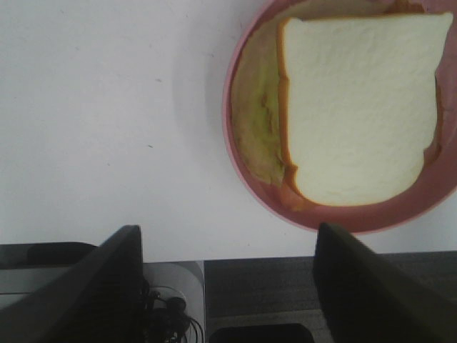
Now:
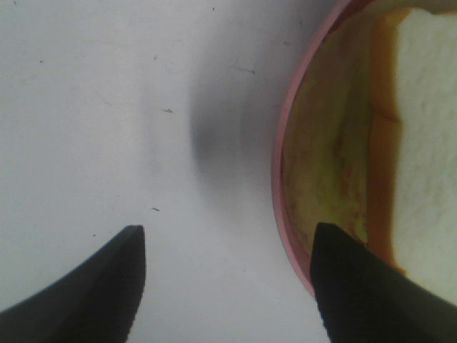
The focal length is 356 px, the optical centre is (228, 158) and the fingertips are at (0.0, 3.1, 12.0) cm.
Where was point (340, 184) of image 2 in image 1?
[267, 125]
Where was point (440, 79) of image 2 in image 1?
[308, 56]
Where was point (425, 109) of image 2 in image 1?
[301, 72]
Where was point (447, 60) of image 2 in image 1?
[311, 45]
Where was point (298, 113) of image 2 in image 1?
[239, 79]
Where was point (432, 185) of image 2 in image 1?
[308, 114]
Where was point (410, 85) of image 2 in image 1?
[292, 59]
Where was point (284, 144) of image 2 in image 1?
[231, 99]
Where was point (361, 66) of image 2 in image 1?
[273, 51]
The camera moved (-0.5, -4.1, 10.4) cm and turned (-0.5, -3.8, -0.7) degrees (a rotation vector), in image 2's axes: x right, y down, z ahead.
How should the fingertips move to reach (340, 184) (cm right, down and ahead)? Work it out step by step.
In image 1: (267, 125)
Lens distortion: small
Without the rotation = (267, 125) rotated by (0.5, 3.8, 0.7) degrees = (292, 122)
Shift in y = 122 - 184 = -62 px
Pixels from centre = 122 - 158 = -36 px
Depth = (focal length * move down - pixels from centre * move ahead) / shift = (356 * (-4.1) - (-36) * 10.4) / (-62) = (-1459.6 - (-374.4)) / (-62) = -1085.2 / (-62) = 17.5 cm
Right of the camera = (x - centre x) * depth / focal length = (340 - 228) * 17.5 / 356 = 5.5 cm
Down from the camera = (y - centre y) * depth / focal length = (184 - 158) * 17.5 / 356 = 1.3 cm
Offset = (right, down, depth) - fingertips = (5.5, 1.3, 17.5) - (0.0, 3.1, 12.0) = (5.5, -1.8, 5.5) cm
Between the fingers? no
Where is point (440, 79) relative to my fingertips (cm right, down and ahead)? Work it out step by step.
In image 1: (308, 56)
Lens distortion: small
Without the rotation = (308, 56) rotated by (0.5, 3.8, 0.7) degrees = (335, 52)
Shift in x = 335 - 440 = -105 px
Pixels from centre = 335 - 228 = 107 px
Depth = (focal length * move right - pixels from centre * move ahead) / shift = (356 * (-0.5) - 107 * 10.4) / (-105) = (-178 - 1112.8) / (-105) = -1290.8 / (-105) = 12.3 cm
Right of the camera = (x - centre x) * depth / focal length = (440 - 228) * 12.3 / 356 = 7.3 cm
Down from the camera = (y - centre y) * depth / focal length = (79 - 158) * 12.3 / 356 = -2.7 cm
Offset = (right, down, depth) - fingertips = (7.3, -2.7, 12.3) - (0.0, 3.1, 12.0) = (7.3, -5.8, 0.3) cm
Between the fingers? no
